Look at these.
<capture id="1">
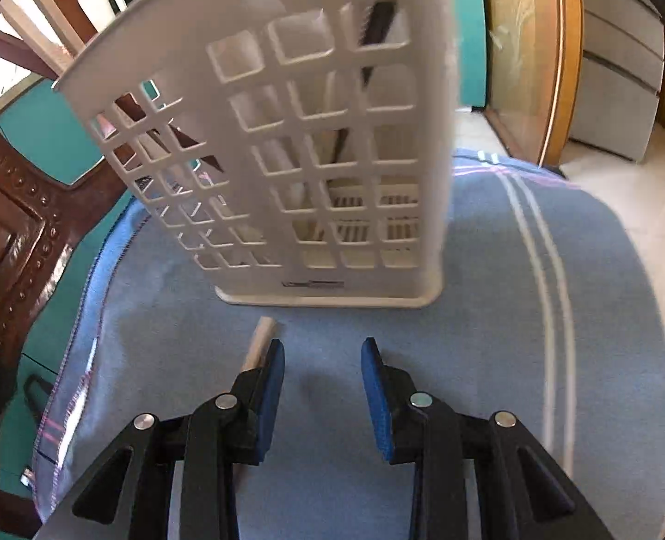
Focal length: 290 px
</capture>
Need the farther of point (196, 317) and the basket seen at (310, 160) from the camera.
Point (196, 317).

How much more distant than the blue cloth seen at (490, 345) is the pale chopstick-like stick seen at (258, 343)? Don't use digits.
Twenty-seven millimetres.

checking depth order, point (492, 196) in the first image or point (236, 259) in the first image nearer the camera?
Point (236, 259) in the first image.

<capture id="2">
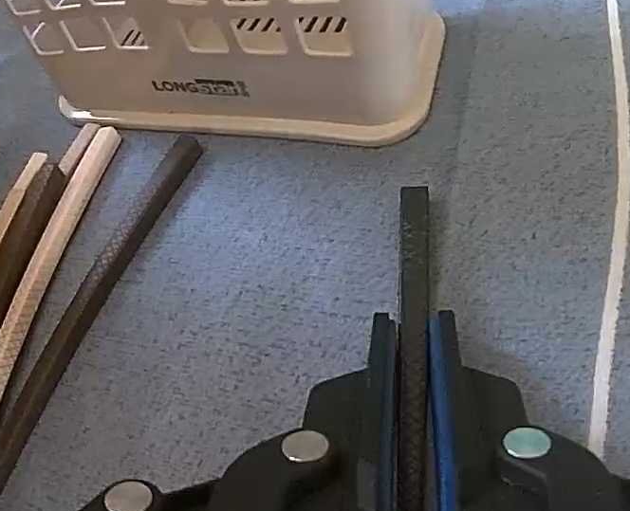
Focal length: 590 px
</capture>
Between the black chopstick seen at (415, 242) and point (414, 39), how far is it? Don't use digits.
Fifty-five millimetres.

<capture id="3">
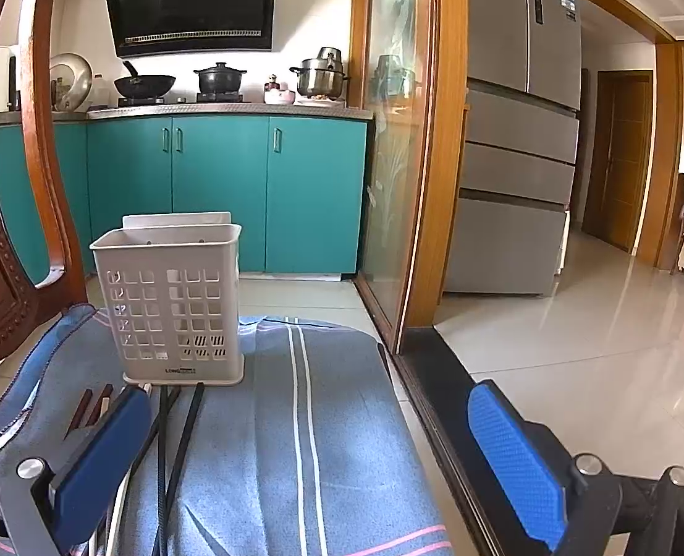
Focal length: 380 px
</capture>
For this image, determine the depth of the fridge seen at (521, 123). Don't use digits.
One thousand four hundred fifty-seven millimetres.

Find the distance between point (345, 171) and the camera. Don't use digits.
One thousand five hundred ninety millimetres.

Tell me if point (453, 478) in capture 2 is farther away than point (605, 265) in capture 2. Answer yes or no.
No.

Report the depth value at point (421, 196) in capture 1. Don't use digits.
Eighty-eight millimetres.

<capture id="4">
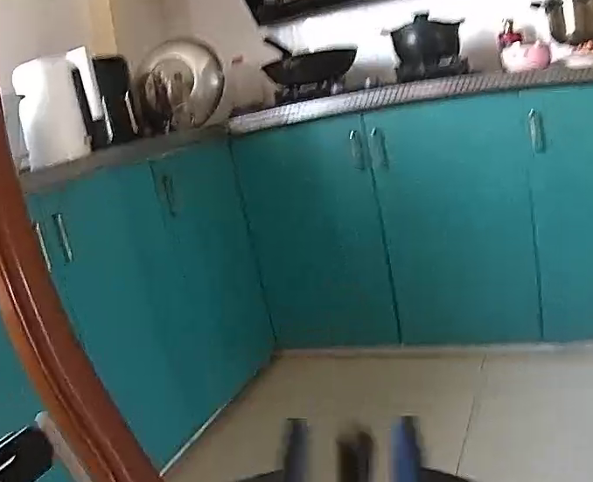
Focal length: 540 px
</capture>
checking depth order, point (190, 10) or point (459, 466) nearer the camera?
Point (459, 466).

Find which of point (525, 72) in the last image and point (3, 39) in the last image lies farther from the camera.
Point (3, 39) in the last image.

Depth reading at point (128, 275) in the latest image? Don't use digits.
One thousand one hundred seventy-three millimetres.

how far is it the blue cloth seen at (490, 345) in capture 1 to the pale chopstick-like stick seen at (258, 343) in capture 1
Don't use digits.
One hundred fifteen millimetres.

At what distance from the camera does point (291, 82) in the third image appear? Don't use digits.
One thousand eight hundred three millimetres.

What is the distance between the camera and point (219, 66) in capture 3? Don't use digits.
One thousand five hundred sixteen millimetres.

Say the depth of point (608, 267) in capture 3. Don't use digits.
Two thousand six hundred forty millimetres.

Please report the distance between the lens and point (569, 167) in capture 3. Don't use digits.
One thousand five hundred sixty-four millimetres.

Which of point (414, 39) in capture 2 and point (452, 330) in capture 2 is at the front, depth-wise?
Point (452, 330) in capture 2.

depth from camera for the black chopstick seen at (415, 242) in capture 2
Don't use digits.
One hundred thirty-seven millimetres.

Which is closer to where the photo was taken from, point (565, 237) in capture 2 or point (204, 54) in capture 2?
Point (565, 237) in capture 2.

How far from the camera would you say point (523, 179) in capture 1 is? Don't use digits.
One hundred sixty-nine millimetres.

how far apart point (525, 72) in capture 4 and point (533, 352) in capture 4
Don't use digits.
Seven hundred eighty millimetres.

